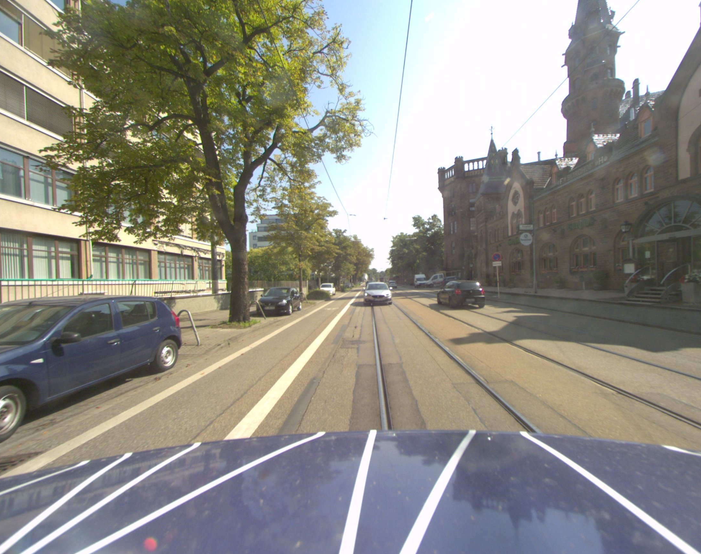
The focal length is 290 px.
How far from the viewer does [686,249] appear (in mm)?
12400

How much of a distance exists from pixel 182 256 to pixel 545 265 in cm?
3374

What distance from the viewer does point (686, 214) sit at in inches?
418

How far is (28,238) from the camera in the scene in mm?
17163

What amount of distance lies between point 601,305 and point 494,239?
74.8 ft

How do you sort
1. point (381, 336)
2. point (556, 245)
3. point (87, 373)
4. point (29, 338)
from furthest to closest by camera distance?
point (556, 245) > point (381, 336) > point (87, 373) > point (29, 338)

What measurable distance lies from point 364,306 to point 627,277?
44.9 feet

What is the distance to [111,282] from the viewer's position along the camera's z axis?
21.7 m

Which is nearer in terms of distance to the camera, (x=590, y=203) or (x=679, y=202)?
(x=679, y=202)

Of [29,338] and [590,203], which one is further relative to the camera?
[590,203]

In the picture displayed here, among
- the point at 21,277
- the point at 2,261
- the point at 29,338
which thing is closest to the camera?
the point at 29,338

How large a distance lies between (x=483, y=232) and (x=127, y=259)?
36857 mm

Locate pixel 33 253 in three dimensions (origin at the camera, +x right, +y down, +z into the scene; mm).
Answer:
(-17039, -1238, 17502)

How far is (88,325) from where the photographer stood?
487cm

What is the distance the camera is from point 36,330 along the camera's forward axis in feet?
16.2

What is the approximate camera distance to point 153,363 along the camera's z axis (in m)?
5.64

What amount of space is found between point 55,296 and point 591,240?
110 ft

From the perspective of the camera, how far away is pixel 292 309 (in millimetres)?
15452

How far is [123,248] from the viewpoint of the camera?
2313 cm

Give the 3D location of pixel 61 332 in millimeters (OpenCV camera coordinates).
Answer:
(-3822, 749, 4244)

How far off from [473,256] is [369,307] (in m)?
30.9

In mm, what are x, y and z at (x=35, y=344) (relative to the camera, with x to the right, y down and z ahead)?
(-4291, 938, 4395)

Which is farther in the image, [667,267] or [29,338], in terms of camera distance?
[667,267]
